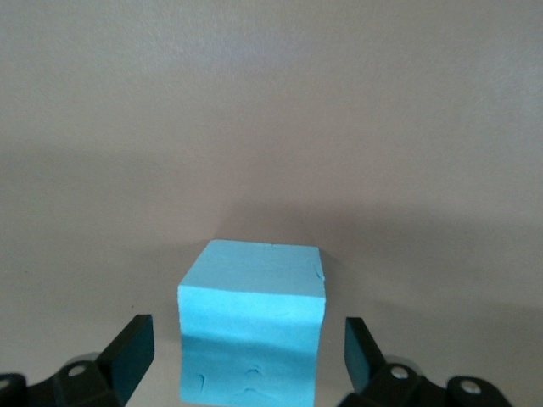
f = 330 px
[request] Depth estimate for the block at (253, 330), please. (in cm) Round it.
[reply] 13 centimeters from the camera.
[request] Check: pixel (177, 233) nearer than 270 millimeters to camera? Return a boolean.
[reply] true
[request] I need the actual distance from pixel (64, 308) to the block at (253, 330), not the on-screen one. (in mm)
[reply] About 146 millimeters.
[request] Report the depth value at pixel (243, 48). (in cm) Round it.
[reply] Pixel (243, 48) sits about 17 centimeters away.
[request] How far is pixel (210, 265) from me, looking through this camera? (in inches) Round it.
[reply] It's about 6 inches away.
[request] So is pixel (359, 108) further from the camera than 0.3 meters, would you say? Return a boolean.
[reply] false
